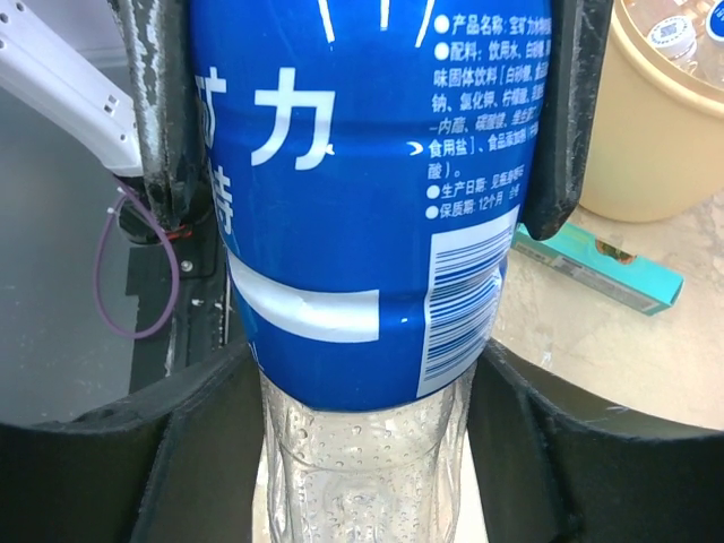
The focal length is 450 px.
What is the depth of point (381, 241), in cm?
7.1
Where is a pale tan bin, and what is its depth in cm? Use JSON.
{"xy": [657, 141], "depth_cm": 40.3}
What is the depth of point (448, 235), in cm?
7.3
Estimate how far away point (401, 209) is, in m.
0.069
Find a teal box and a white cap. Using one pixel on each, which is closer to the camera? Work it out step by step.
Teal box: pixel (631, 279), depth ≈ 49.3 cm
White cap: pixel (672, 36), depth ≈ 33.8 cm
Depths: 33.8 < 49.3
Closer to the camera: white cap
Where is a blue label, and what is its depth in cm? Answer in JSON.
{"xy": [373, 125], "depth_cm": 6.3}
